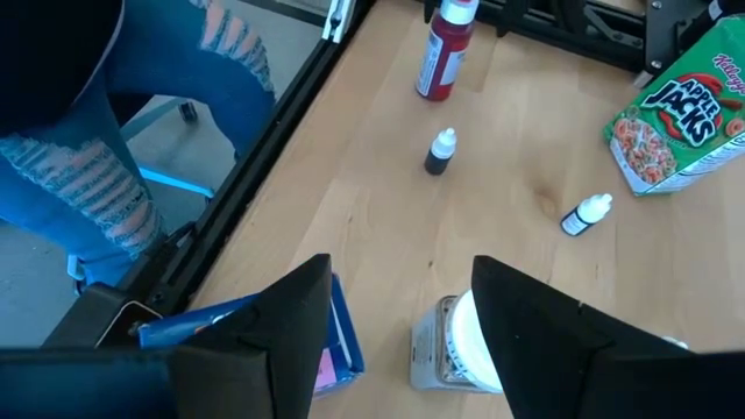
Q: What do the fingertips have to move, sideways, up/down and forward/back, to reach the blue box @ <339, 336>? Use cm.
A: left by 2.2 cm; down by 3.5 cm; forward by 1.5 cm
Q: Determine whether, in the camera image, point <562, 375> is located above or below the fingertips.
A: below
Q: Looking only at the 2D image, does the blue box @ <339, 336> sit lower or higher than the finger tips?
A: lower
